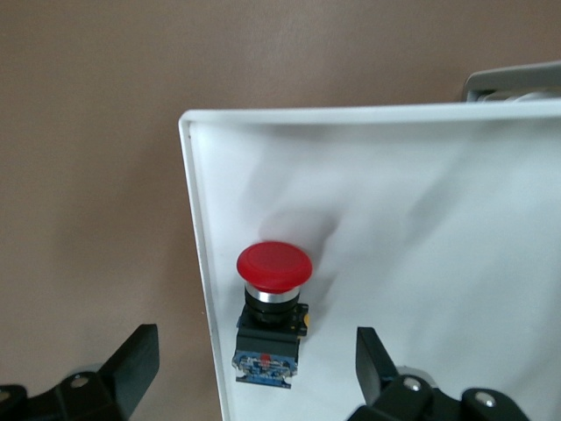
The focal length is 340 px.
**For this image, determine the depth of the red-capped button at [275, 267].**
0.171 metres.

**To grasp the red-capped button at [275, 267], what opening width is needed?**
0.038 metres.

